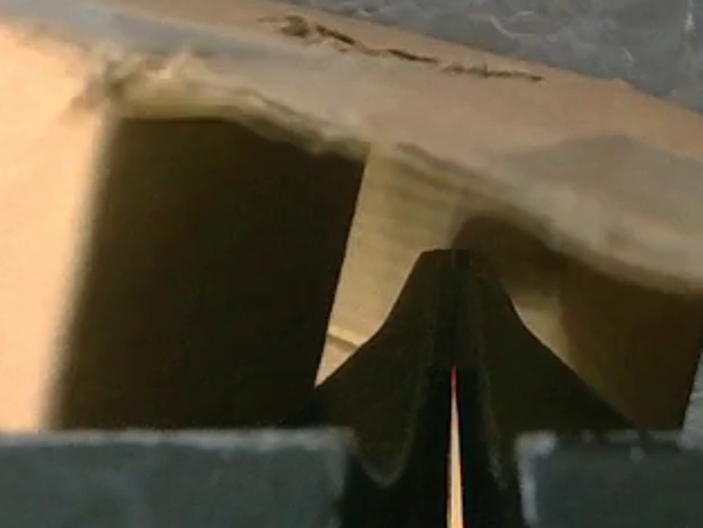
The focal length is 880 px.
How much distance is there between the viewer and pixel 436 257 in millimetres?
147

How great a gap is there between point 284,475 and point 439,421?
5.3 centimetres

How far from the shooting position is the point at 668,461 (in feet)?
0.108

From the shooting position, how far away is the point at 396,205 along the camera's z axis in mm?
157

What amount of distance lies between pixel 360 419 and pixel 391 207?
76 millimetres

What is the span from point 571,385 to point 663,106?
0.185 feet

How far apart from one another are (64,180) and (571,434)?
0.159 ft

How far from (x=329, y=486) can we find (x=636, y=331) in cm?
11.4

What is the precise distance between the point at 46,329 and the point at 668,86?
0.103 metres

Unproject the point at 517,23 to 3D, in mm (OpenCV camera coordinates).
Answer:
(27, -39, 138)

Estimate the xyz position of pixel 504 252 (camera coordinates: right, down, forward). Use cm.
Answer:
(2.6, -0.2, 14.9)

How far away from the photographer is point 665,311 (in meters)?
0.136

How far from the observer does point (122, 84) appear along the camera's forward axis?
0.050 meters

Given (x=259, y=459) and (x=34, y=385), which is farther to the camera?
(x=34, y=385)

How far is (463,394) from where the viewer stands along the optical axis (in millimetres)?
94

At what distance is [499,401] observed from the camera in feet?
0.286

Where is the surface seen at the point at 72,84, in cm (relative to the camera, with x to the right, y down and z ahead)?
(-1.5, -1.0, 5.1)

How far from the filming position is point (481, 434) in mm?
80

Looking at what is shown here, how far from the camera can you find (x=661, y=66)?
12.8 cm
